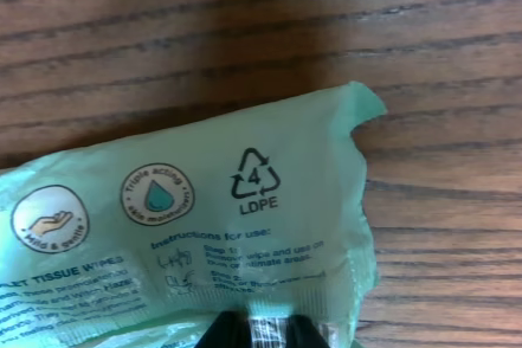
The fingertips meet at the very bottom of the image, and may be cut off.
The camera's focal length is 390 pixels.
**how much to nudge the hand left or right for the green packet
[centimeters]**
1.2 centimetres left

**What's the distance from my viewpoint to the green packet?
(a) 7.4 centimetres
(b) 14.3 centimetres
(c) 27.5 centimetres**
a

